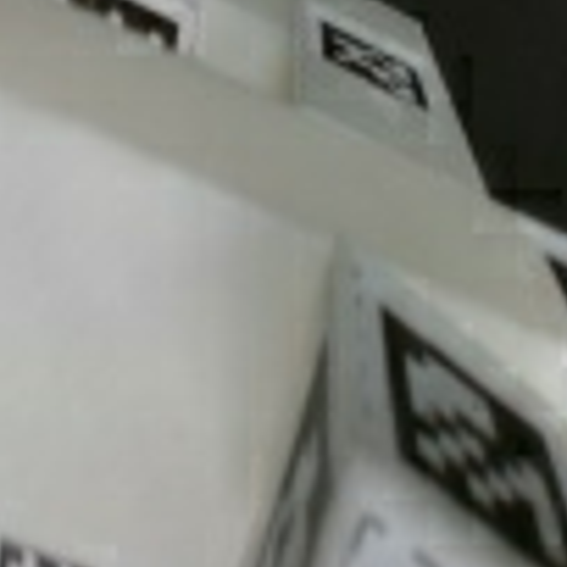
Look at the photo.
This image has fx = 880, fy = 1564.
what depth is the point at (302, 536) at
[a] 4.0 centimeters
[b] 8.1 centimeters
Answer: [b] 8.1 centimeters
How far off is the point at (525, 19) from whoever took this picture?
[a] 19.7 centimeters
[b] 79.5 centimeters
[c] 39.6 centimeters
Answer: [a] 19.7 centimeters
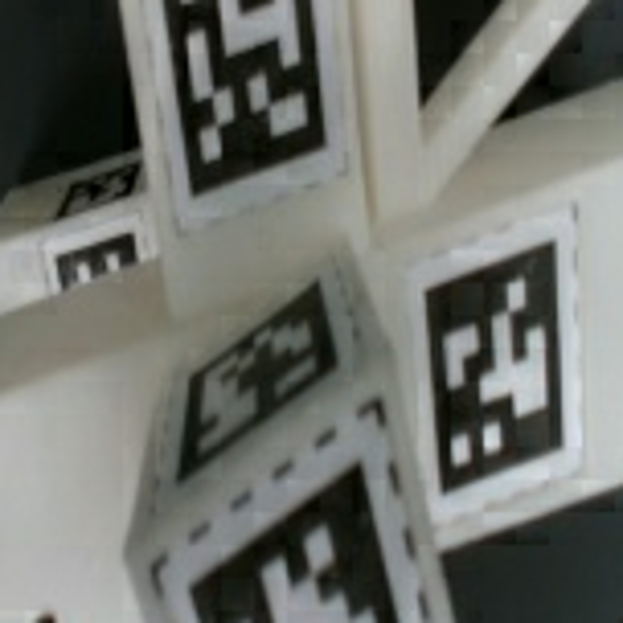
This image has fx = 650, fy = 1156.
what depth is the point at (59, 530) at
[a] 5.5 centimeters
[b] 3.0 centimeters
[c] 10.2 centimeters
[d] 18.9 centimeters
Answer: [c] 10.2 centimeters
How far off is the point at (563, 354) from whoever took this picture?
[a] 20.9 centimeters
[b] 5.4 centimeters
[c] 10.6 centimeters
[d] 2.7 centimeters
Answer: [c] 10.6 centimeters
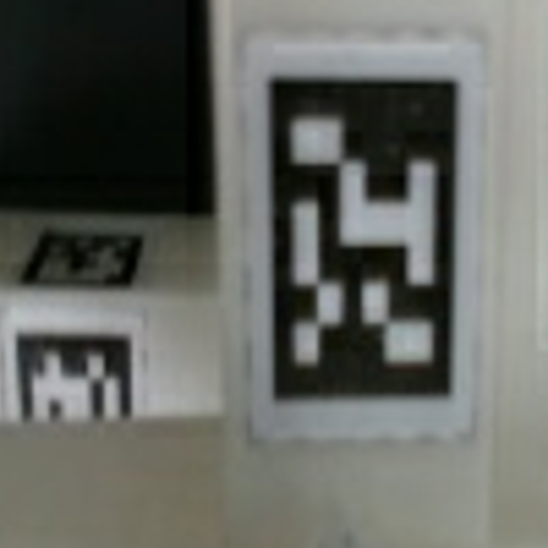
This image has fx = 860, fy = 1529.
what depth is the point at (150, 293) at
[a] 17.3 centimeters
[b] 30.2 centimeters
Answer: [a] 17.3 centimeters
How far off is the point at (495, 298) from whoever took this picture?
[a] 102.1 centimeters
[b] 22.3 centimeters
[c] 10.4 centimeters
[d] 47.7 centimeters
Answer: [c] 10.4 centimeters
